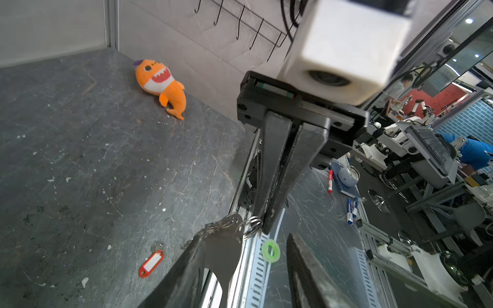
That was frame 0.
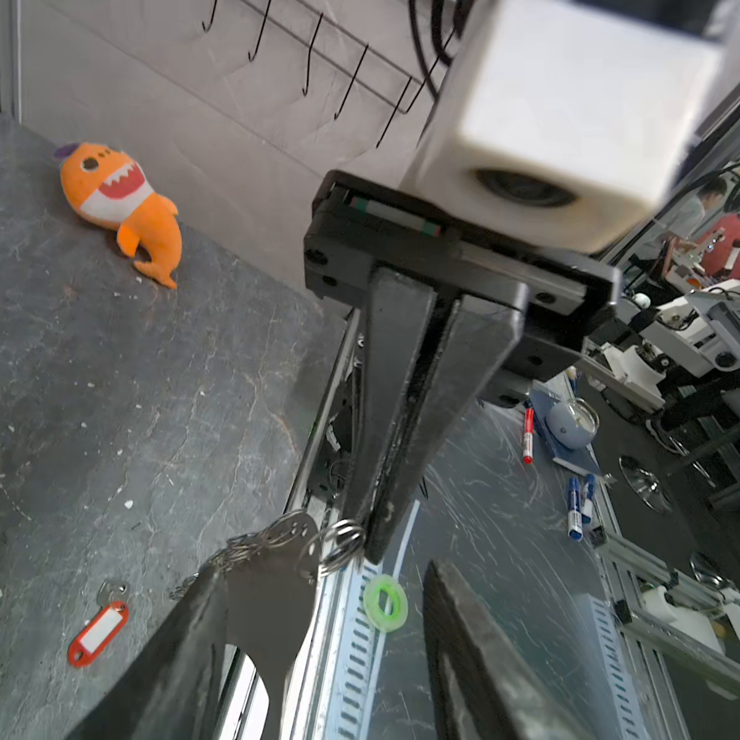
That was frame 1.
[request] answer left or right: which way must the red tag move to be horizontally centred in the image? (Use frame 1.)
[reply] right
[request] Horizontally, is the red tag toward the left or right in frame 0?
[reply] left
